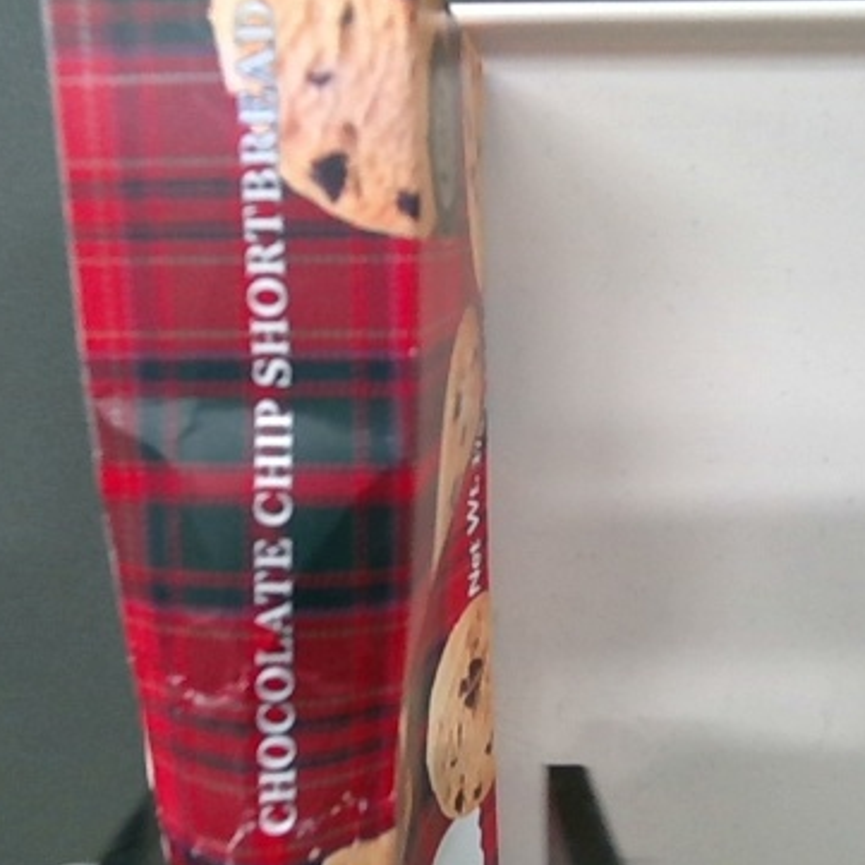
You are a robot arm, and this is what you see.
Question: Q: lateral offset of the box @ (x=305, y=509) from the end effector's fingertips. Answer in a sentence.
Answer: The left/right gap between the gripper fingers and the box @ (x=305, y=509) measures 0.2 cm to the left.

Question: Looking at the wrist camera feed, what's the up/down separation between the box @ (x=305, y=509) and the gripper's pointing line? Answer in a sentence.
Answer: The up/down move of the end effector in its own frame that lines it up with the box @ (x=305, y=509) is 6.1 cm up.

